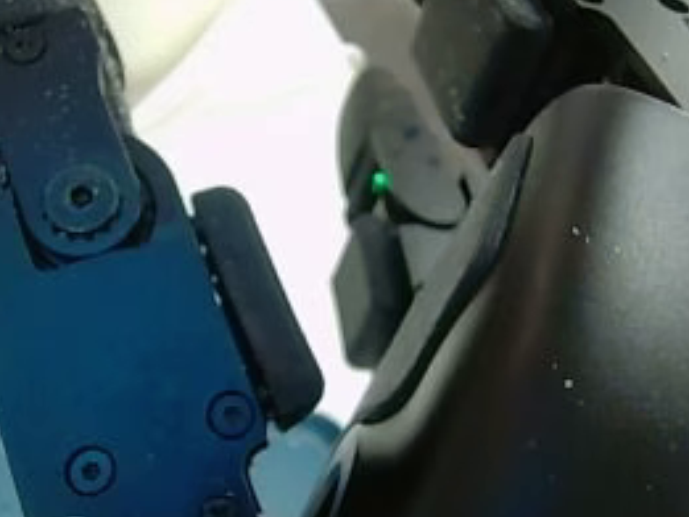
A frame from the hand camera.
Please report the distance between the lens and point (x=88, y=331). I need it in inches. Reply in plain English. The z-distance from the camera to point (x=88, y=331) is 2.8 inches.
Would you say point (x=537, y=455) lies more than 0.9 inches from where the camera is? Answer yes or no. Yes.
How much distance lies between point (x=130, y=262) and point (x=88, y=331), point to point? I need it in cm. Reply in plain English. The estimated distance from point (x=88, y=331) to point (x=130, y=262) is 0.7 centimetres.
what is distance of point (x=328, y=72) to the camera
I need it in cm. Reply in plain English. Seen from the camera, point (x=328, y=72) lies at a depth of 56.9 centimetres.
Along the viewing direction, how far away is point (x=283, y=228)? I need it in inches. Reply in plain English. Point (x=283, y=228) sits 17.7 inches from the camera.
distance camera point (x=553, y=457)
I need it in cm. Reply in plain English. The camera sees point (x=553, y=457) at a depth of 5.7 centimetres.
